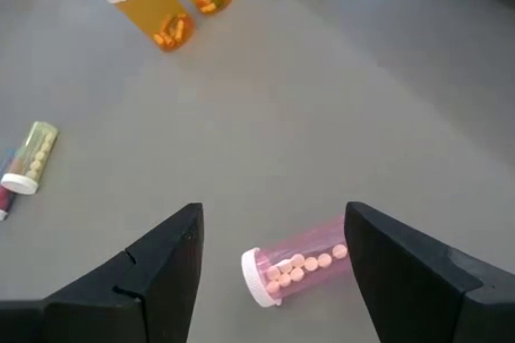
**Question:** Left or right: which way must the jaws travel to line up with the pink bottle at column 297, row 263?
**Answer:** right

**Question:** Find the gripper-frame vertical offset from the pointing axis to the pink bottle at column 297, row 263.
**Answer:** down 1.9 inches

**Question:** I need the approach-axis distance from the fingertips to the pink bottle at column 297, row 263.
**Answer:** 1.9 inches

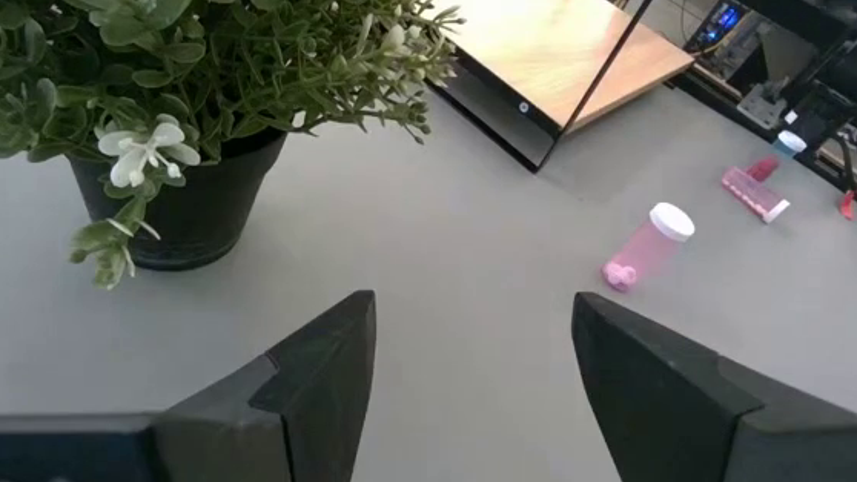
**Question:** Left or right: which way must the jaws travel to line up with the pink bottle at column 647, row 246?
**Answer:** right

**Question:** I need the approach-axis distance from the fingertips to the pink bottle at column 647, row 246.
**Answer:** 7.4 inches

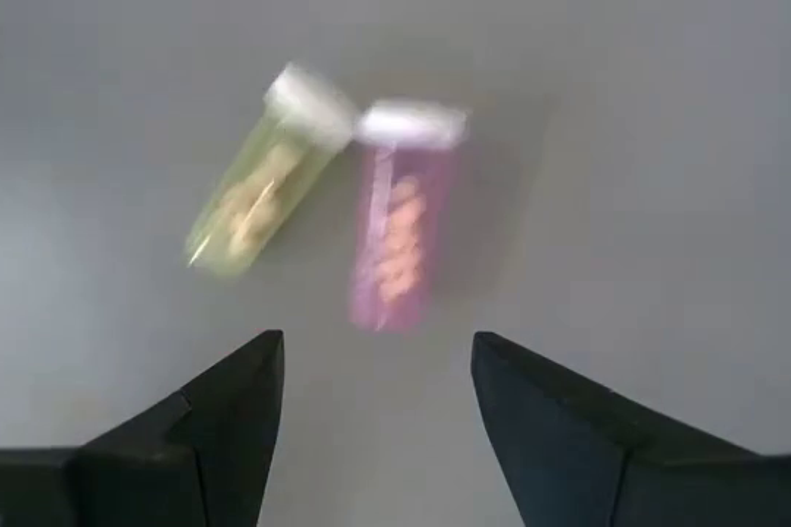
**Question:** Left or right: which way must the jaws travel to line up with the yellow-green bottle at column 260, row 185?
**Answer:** left

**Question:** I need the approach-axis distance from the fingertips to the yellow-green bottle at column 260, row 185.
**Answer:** 2.2 inches

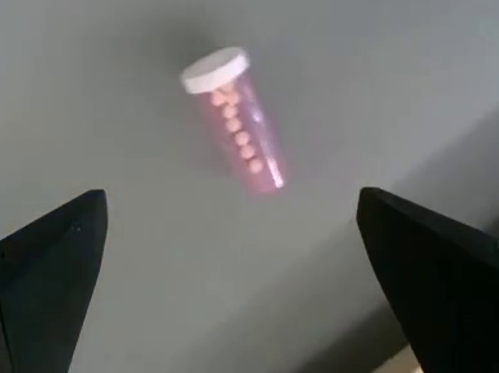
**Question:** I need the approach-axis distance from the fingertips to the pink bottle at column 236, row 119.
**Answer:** 2.9 inches

